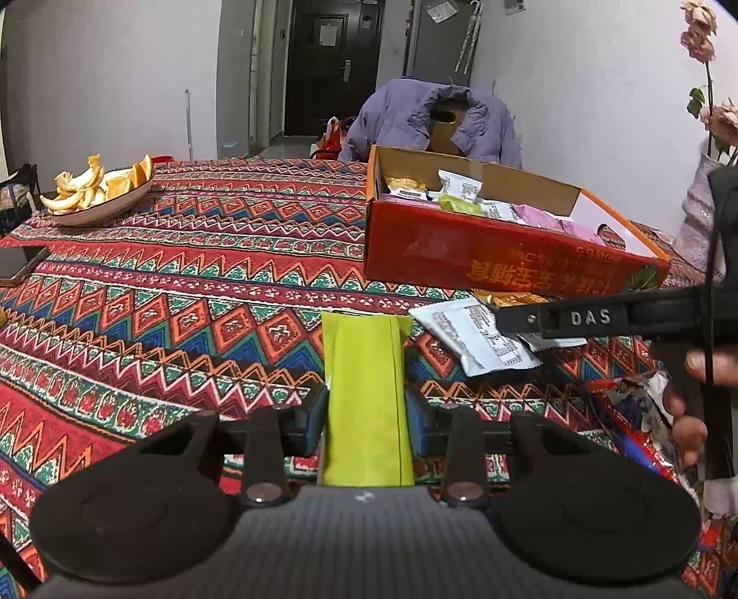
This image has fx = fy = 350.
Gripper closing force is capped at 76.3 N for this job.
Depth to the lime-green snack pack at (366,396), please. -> The distance between the lens and the lime-green snack pack at (366,396) is 14.1 centimeters.
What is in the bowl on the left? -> It holds bananas and what look like orange pieces of fruit.
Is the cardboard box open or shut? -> Open at the top.
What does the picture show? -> A gripper holds a lime-green packet over a table with a colourful patterned cloth, with a box of packets, a bowl of fruit and a vase of flowers around it.
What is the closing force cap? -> The closing force is capped at 76.3 N.
